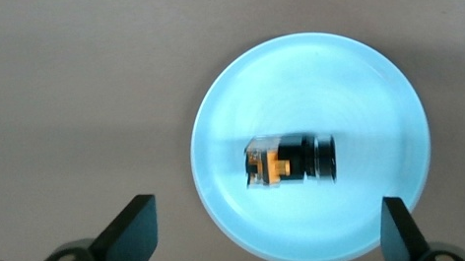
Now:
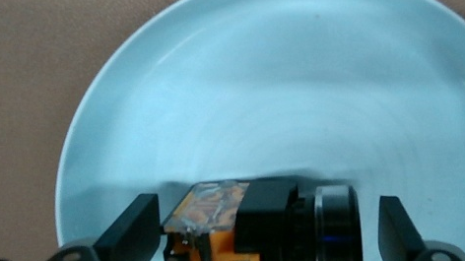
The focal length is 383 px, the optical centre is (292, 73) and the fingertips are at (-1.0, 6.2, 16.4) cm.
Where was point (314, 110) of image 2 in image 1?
[315, 100]
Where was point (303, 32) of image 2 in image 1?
[311, 61]
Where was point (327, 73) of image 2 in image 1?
[322, 82]
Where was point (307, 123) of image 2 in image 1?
[311, 106]
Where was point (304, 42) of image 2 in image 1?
[311, 66]
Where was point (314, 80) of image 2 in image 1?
[315, 85]
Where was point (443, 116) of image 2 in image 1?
[379, 103]
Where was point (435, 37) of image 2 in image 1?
[375, 66]
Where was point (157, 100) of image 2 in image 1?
[237, 95]
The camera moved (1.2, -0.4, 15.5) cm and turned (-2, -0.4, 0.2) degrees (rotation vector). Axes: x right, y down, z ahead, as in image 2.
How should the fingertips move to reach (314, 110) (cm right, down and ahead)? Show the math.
Same point in image 1: (315, 100)
Lens distortion: small
Corrected for the turn = (315, 100) rotated by (2, 0.4, -0.2) degrees = (318, 87)
Disparity in y = 87 - 110 = -23 px
Pixels from centre = 87 - 73 = 14 px
Depth = (focal length * move down - pixels from centre * move ahead) / disparity = (383 * (-0.4) - 14 * 15.5) / (-23) = (-153.2 - 217) / (-23) = -370.2 / (-23) = 16.1 cm
Right of the camera = (x - centre x) * depth / focal length = (314 - 292) * 16.1 / 383 = 0.9 cm
Down from the camera = (y - centre y) * depth / focal length = (110 - 73) * 16.1 / 383 = 1.6 cm
From the fingertips = (right, down, depth) - fingertips = (0.9, 1.6, 16.1) - (-1.0, 6.2, 16.4) = (1.9, -4.6, -0.3) cm
Would the fingertips close on that exact spot? no
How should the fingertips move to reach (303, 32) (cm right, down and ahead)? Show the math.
Same point in image 1: (311, 61)
Lens distortion: small
Corrected for the turn = (311, 61) rotated by (2, 0.4, -0.2) degrees = (314, 48)
Disparity in y = 48 - 32 = 16 px
Pixels from centre = 48 - 73 = -25 px
Depth = (focal length * move down - pixels from centre * move ahead) / disparity = (383 * (-0.4) - (-25) * 15.5) / 16 = (-153.2 - (-387.5)) / 16 = 234.3 / 16 = 14.6 cm
Right of the camera = (x - centre x) * depth / focal length = (303 - 292) * 14.6 / 383 = 0.4 cm
Down from the camera = (y - centre y) * depth / focal length = (32 - 73) * 14.6 / 383 = -1.6 cm
From the fingertips = (right, down, depth) - fingertips = (0.4, -1.6, 14.6) - (-1.0, 6.2, 16.4) = (1.4, -7.8, -1.8) cm
Would the fingertips close on that exact spot? no
